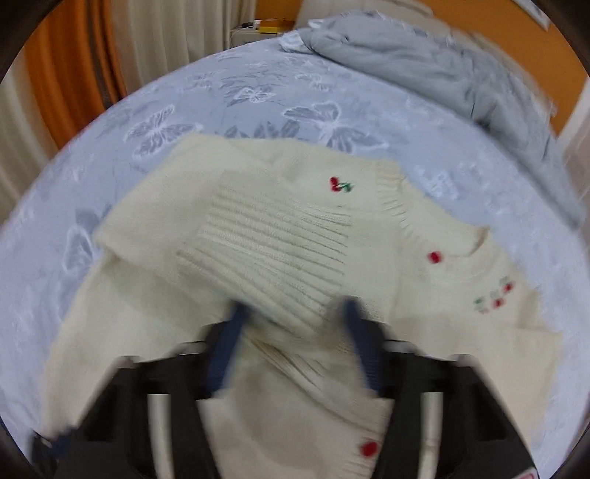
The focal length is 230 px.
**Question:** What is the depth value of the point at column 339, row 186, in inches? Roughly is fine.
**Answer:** 9 inches

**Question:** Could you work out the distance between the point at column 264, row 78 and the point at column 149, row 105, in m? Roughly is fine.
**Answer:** 0.24 metres

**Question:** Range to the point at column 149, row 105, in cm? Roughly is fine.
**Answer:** 30 centimetres

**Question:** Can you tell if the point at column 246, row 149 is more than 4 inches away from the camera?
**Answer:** yep

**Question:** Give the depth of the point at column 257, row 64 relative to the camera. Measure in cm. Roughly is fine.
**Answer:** 43 centimetres

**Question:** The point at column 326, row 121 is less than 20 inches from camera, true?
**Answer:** yep

